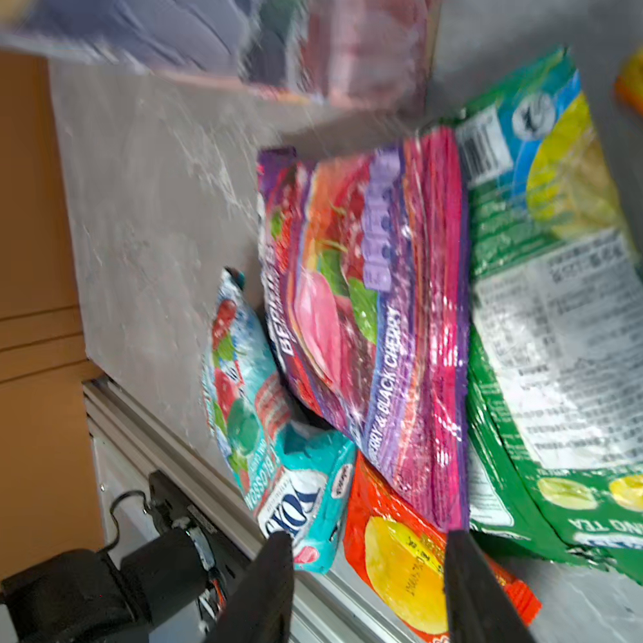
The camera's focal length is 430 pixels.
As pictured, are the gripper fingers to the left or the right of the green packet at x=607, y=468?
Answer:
left
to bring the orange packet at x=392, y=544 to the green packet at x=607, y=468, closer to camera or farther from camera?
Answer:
closer
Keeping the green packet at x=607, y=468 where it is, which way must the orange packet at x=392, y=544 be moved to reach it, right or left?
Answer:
right
